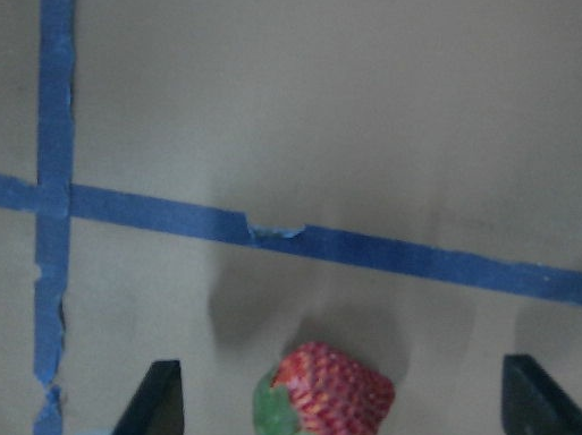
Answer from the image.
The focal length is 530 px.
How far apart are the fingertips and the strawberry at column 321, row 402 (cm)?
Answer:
3.0
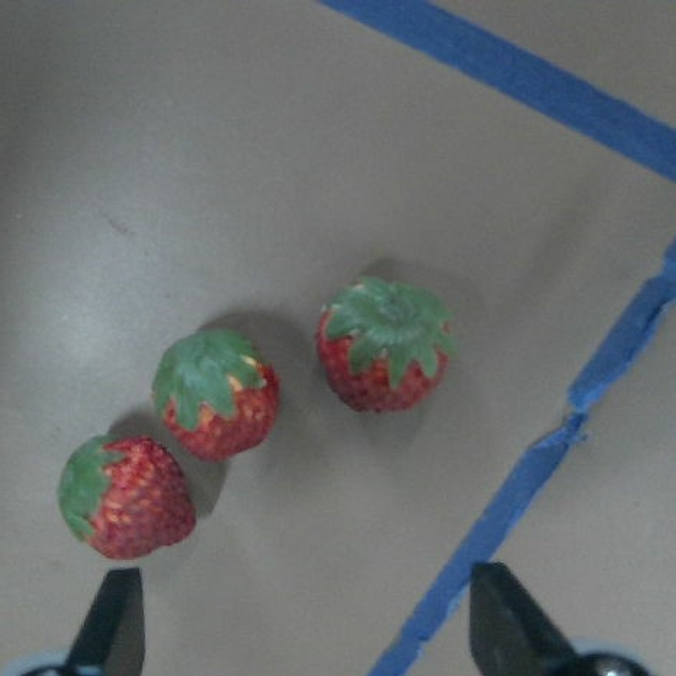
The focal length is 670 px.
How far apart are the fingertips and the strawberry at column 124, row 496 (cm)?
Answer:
5.0
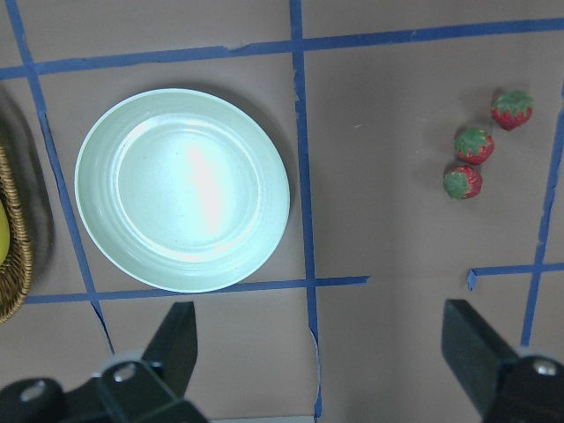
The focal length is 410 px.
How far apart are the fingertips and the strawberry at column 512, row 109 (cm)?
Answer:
28.5
